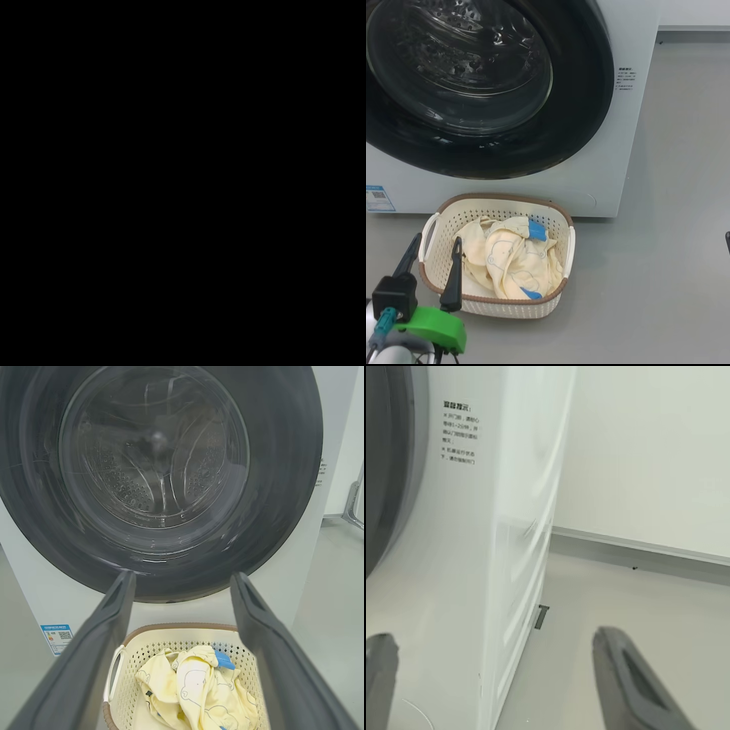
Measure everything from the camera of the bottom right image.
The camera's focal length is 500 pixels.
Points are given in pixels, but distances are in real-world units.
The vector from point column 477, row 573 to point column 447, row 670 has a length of 5 inches.
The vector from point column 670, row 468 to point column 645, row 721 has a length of 39 inches.
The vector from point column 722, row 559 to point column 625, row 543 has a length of 8 inches.
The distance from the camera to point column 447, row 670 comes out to 20 inches.
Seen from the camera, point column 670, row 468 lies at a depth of 41 inches.
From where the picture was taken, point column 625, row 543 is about 44 inches away.
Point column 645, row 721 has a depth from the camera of 3 inches.
